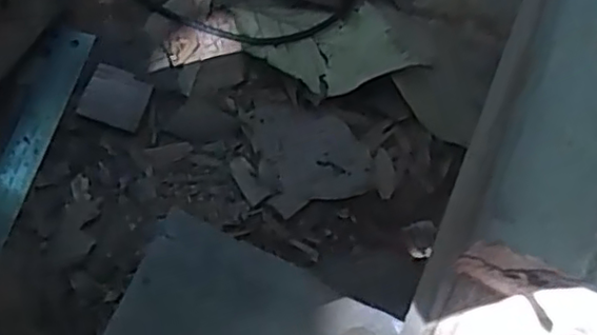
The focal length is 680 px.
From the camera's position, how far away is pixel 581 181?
1.168ft

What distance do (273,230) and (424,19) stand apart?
29.2 cm

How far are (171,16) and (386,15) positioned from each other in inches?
8.55

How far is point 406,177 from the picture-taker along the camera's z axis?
0.631 metres

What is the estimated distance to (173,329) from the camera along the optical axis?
1.400ft

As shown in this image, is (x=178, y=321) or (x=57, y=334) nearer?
(x=178, y=321)

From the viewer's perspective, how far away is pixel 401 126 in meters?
0.641

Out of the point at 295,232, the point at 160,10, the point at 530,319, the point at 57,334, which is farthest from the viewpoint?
the point at 160,10

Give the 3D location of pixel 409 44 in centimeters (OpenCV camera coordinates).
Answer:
(10.5, -11.8, 65.0)

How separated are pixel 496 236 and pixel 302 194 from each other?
0.896ft

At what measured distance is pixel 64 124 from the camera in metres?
0.617

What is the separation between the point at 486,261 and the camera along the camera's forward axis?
0.367 meters

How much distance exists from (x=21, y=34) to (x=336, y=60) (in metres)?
0.292

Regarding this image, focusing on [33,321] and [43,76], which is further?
[43,76]

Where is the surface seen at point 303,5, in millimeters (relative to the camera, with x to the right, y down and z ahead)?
(5, -168, 694)

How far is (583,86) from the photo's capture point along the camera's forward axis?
0.378 meters

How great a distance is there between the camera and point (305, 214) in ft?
1.965

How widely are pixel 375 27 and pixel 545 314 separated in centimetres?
34.5

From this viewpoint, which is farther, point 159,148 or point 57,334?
point 159,148

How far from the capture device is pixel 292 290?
442 millimetres

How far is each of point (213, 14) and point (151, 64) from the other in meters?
0.087

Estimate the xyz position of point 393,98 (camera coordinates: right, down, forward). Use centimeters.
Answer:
(8.8, -6.5, 64.2)

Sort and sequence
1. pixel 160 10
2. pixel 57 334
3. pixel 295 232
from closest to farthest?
pixel 57 334, pixel 295 232, pixel 160 10
